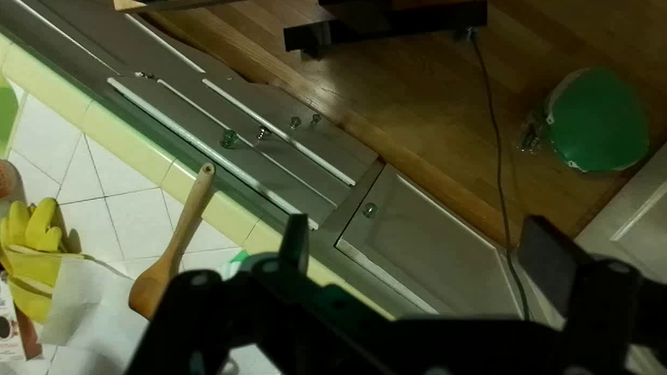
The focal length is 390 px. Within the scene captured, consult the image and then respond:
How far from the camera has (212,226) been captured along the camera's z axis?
0.589 m

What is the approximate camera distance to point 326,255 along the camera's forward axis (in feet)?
1.925

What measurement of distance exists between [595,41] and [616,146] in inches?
14.21

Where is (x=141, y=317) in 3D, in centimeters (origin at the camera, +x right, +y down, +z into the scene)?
(-32.4, 22.0, 67.0)

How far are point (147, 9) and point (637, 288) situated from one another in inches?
26.33

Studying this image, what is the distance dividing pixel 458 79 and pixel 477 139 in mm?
203

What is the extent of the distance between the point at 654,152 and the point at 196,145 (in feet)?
4.271

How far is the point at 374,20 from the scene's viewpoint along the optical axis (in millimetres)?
1002

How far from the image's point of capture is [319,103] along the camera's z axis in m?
1.378

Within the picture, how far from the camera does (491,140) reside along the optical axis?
126.9 cm

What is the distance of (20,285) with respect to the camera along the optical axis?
0.645 m

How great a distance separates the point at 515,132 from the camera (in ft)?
4.096

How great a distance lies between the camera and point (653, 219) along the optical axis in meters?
0.994

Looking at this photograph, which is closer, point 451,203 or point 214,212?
point 214,212

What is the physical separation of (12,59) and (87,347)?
508mm

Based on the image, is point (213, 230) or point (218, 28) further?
point (218, 28)

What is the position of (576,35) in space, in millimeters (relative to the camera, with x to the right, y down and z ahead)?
(716, -449, 1150)

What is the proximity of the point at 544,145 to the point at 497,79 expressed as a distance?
25.7 centimetres

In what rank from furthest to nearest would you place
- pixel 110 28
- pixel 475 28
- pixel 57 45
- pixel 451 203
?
1. pixel 451 203
2. pixel 475 28
3. pixel 110 28
4. pixel 57 45

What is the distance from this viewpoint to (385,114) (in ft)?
4.359

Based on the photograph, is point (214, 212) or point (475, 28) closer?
point (214, 212)

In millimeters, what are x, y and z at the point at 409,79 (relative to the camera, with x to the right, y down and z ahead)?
(248, -353, 1286)

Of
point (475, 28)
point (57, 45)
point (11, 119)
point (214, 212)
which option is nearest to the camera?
point (214, 212)
